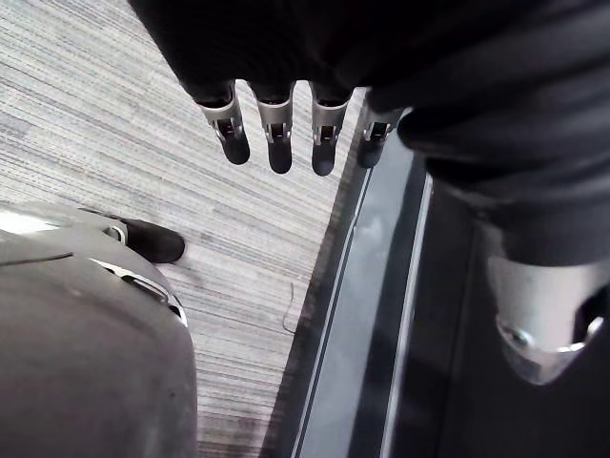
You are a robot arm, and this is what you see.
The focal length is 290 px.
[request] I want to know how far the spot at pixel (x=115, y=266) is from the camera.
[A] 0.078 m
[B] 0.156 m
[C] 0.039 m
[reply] [B]
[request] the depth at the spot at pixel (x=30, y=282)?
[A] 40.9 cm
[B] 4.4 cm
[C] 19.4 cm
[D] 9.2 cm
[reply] [D]
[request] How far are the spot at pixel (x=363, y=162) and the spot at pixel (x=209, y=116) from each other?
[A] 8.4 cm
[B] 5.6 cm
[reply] [A]
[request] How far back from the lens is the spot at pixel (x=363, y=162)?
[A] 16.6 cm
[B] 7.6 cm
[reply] [A]
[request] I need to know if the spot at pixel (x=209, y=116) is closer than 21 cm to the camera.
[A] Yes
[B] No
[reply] [A]
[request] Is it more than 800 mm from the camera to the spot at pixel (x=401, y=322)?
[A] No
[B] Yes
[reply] [A]
